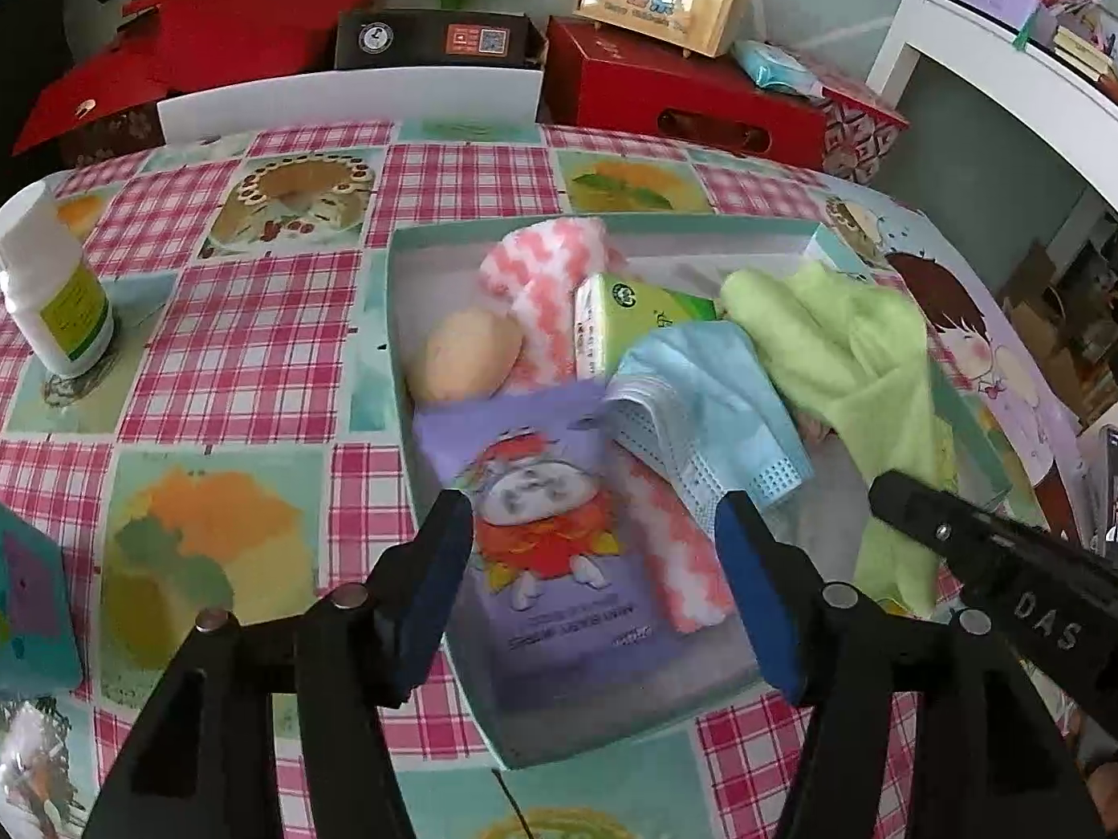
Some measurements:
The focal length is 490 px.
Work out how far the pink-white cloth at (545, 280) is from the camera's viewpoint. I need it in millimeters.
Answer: 205
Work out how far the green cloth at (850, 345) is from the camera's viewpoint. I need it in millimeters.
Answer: 187
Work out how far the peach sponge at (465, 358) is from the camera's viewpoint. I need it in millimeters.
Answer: 180
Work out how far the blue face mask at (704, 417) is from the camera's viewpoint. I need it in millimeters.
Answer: 169
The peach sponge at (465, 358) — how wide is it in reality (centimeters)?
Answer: 4.0
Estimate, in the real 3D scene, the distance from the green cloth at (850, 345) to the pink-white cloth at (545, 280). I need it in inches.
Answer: 5.2
